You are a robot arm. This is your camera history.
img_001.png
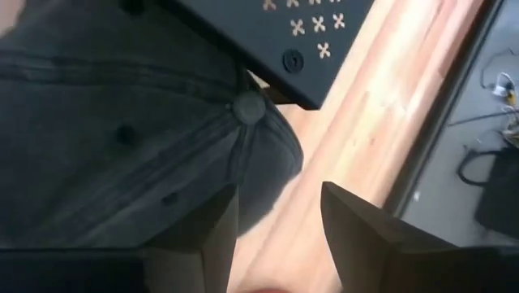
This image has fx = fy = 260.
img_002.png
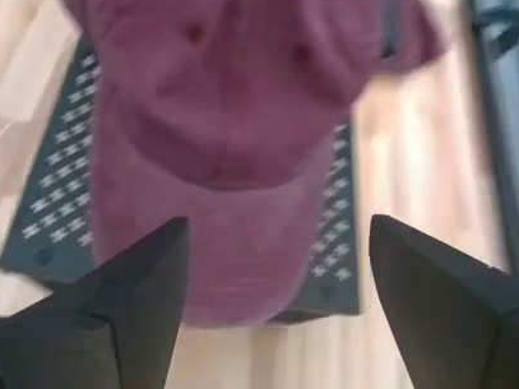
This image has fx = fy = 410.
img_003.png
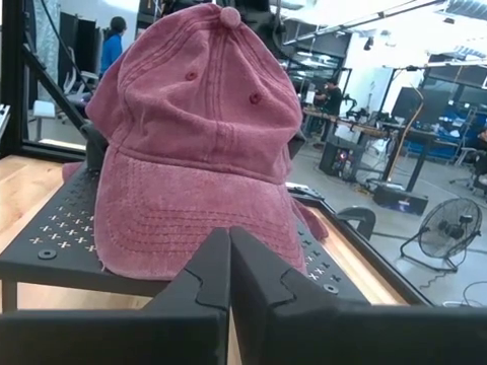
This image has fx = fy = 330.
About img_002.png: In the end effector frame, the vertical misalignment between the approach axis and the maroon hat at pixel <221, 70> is 0.028 m up.
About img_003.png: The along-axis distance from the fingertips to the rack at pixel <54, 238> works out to 0.077 m.
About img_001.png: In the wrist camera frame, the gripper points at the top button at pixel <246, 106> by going up.
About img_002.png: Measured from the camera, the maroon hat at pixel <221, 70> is 0.195 m away.
